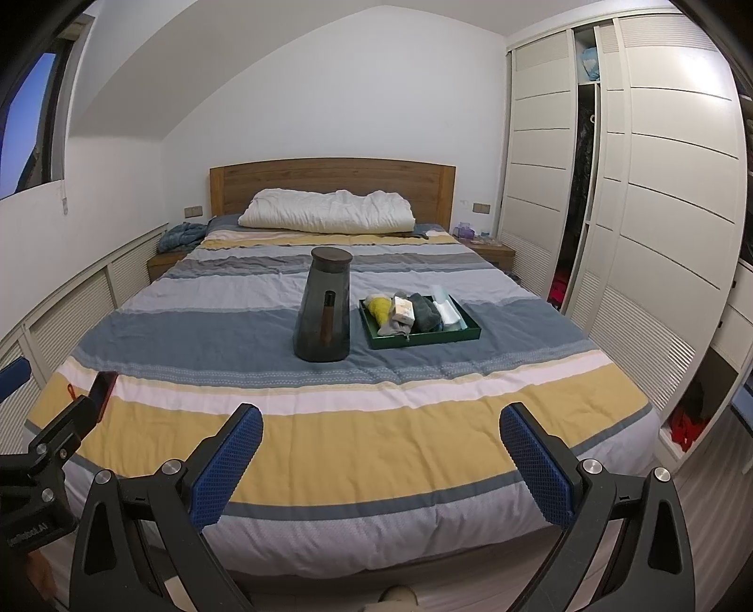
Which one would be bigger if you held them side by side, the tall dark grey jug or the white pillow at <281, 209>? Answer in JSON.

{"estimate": "white pillow"}

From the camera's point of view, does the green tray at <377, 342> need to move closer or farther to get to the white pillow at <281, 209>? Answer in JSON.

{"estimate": "farther"}

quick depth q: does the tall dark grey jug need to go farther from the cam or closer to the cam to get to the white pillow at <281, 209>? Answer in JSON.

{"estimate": "farther"}

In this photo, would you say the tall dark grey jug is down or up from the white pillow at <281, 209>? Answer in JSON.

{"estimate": "down"}

